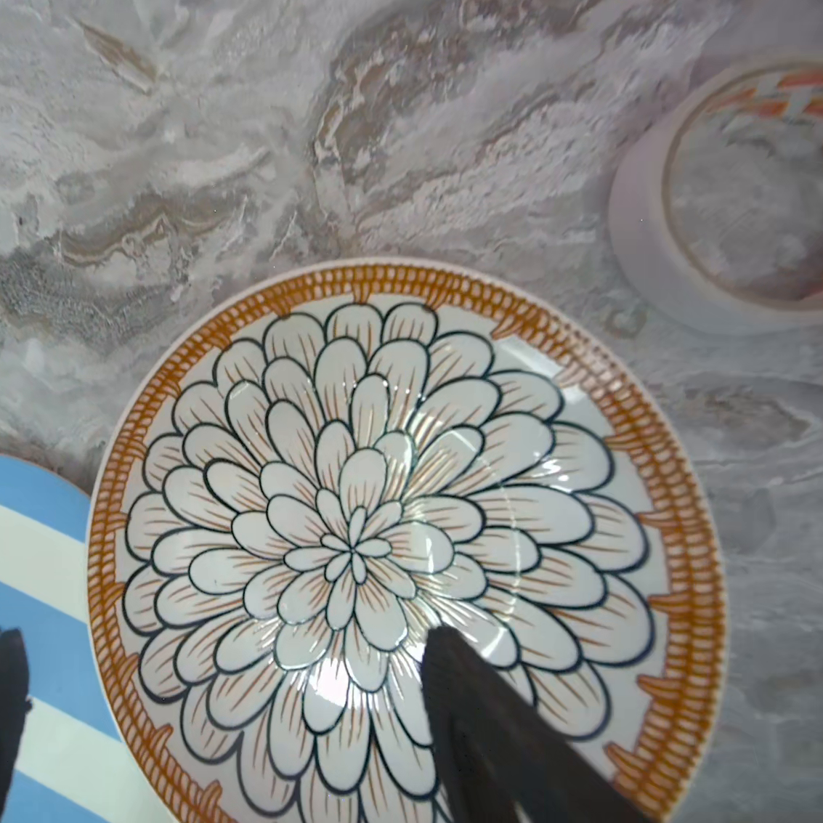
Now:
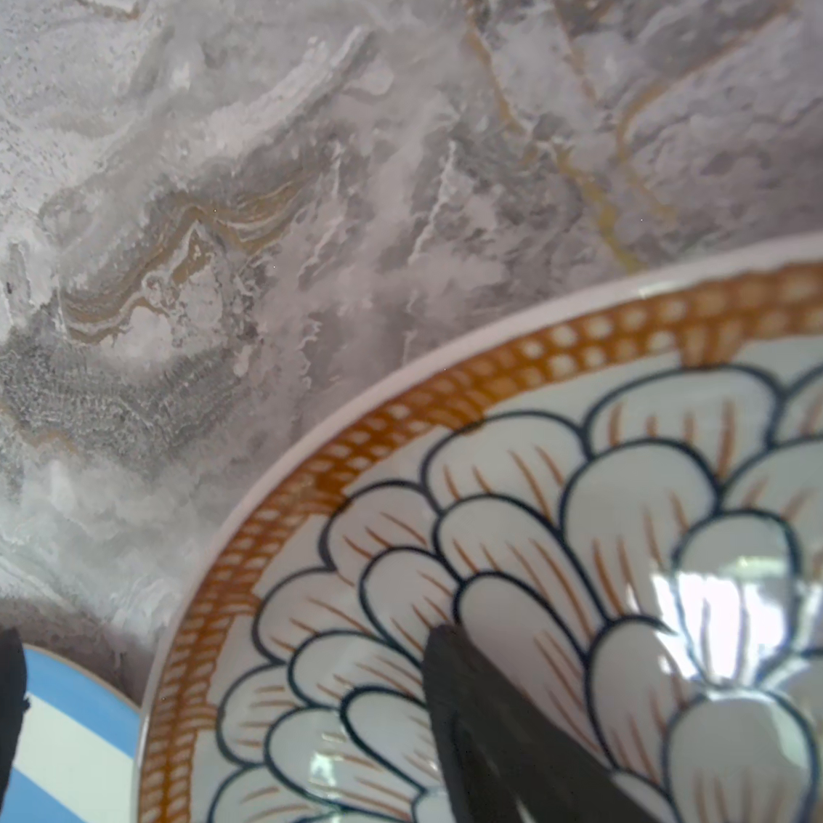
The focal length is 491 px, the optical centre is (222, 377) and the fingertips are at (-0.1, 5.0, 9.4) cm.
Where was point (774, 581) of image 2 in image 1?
[383, 404]
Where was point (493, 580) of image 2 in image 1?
[284, 403]
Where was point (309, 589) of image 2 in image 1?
[202, 393]
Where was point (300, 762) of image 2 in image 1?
[178, 496]
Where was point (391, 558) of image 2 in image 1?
[242, 385]
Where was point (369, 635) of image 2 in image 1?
[225, 428]
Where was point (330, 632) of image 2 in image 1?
[207, 423]
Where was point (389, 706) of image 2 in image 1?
[229, 470]
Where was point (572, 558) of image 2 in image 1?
[316, 393]
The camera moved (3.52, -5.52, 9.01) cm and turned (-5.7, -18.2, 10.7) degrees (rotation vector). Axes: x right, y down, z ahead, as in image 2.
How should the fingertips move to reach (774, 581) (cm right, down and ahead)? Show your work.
Match in image 1: (383, 404)
Lens distortion: small
Without the rotation = (383, 404) rotated by (5.7, 18.2, -10.7) degrees = (581, 303)
Disparity in y = 303 - 581 = -278 px
Pixels from centre = 303 - 377 = -74 px
Depth = (focal length · move down - pixels from centre · move ahead) / disparity = (491 · (-5.52) - (-74) · 9.01) / (-278) = (-2710.32 - (-666.74)) / (-278) = -2043.58 / (-278) = 7.4 cm
Right of the camera ≈ 8.4 cm
Down from the camera ≈ 2.9 cm
Offset = (right, down, depth) - fingertips = (8.4, 2.9, 7.4) - (-0.1, 5.0, 9.4) = (8.5, -2.1, -2.0) cm
Between the fingers? no
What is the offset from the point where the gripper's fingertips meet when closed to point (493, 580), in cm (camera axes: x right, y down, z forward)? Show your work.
Match in image 1: (284, 403)
Lens distortion: small
Without the rotation = (284, 403) rotated by (5.7, 18.2, -10.7) degrees = (454, 325)
Disparity in y = 325 - 580 = -255 px
Pixels from centre = 325 - 377 = -52 px
Depth = (focal length · move down - pixels from centre · move ahead) / disparity = (491 · (-5.52) - (-52) · 9.01) / (-255) = (-2710.32 - (-468.52)) / (-255) = -2241.8 / (-255) = 8.8 cm
Right of the camera ≈ 4.9 cm
Down from the camera ≈ 3.4 cm
Offset = (right, down, depth) - fingertips = (4.9, 3.4, 8.8) - (-0.1, 5.0, 9.4) = (5.0, -1.6, -0.6) cm
Between the fingers? maybe
